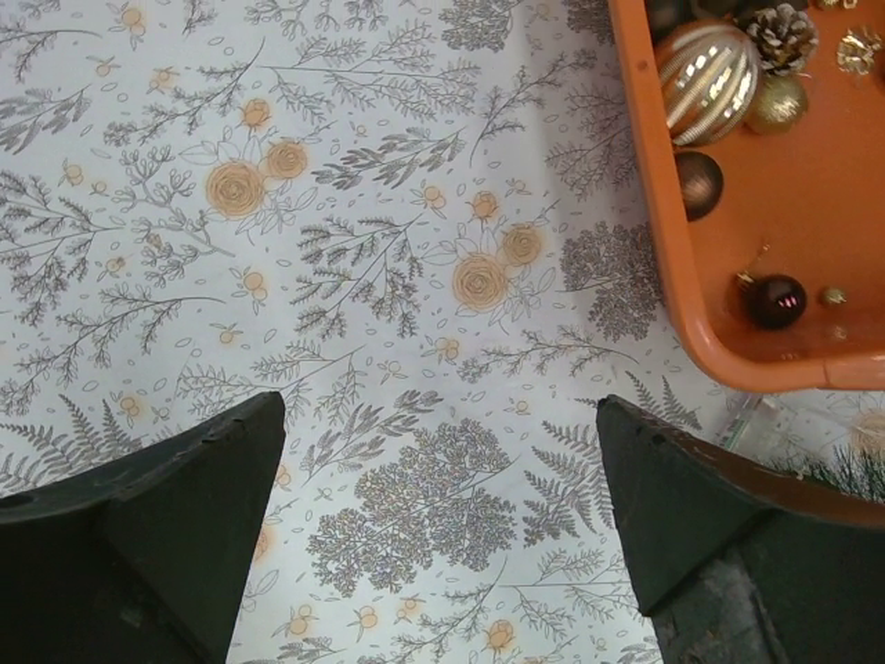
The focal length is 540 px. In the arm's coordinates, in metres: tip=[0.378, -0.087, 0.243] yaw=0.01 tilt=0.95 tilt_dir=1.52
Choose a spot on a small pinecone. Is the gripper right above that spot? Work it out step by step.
Small pinecone: pixel (781, 31)
Going straight down, the gripper lands at: (411, 391)
Offset right in the image ≈ 0.243 m
Offset up in the image ≈ 0.245 m
Image right, in the arm's axes = (cos(yaw), sin(yaw)) = (cos(0.01), sin(0.01)) = (1.000, 0.010)
Image up, in the arm's axes = (-sin(yaw), cos(yaw)) = (-0.010, 1.000)
Move = offset right × image right + offset up × image up = 0.243 × (1.000, 0.010) + 0.245 × (-0.010, 1.000) = (0.241, 0.247) m
Target = tip + move = (0.378, -0.087) + (0.241, 0.247) = (0.619, 0.160) m
Distance to move = √(0.241² + 0.247²) = 0.345 m
Lined up (within 0.02 m)? 0.345 ≥ 0.02, so no
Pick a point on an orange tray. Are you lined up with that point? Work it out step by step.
Orange tray: pixel (804, 194)
Going straight down, the gripper lands at: (411, 391)
Offset right in the image ≈ 0.284 m
Offset up in the image ≈ 0.146 m
Image right, in the arm's axes = (cos(yaw), sin(yaw)) = (cos(0.01), sin(0.01)) = (1.000, 0.010)
Image up, in the arm's axes = (-sin(yaw), cos(yaw)) = (-0.010, 1.000)
Move = offset right × image right + offset up × image up = 0.284 × (1.000, 0.010) + 0.146 × (-0.010, 1.000) = (0.283, 0.149) m
Target = tip + move = (0.378, -0.087) + (0.283, 0.149) = (0.661, 0.062) m
Distance to move = √(0.283² + 0.149²) = 0.320 m
Lined up (within 0.02 m)? 0.320 ≥ 0.02, so no
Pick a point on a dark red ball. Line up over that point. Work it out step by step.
Dark red ball: pixel (776, 300)
Going straight down, the gripper lands at: (411, 391)
Offset right in the image ≈ 0.238 m
Offset up in the image ≈ 0.063 m
Image right, in the arm's axes = (cos(yaw), sin(yaw)) = (cos(0.01), sin(0.01)) = (1.000, 0.010)
Image up, in the arm's axes = (-sin(yaw), cos(yaw)) = (-0.010, 1.000)
Move = offset right × image right + offset up × image up = 0.238 × (1.000, 0.010) + 0.063 × (-0.010, 1.000) = (0.237, 0.065) m
Target = tip + move = (0.378, -0.087) + (0.237, 0.065) = (0.615, -0.022) m
Distance to move = √(0.237² + 0.065²) = 0.246 m
Lined up to begin with (within 0.02 m)? 0.246 ≥ 0.02, so no
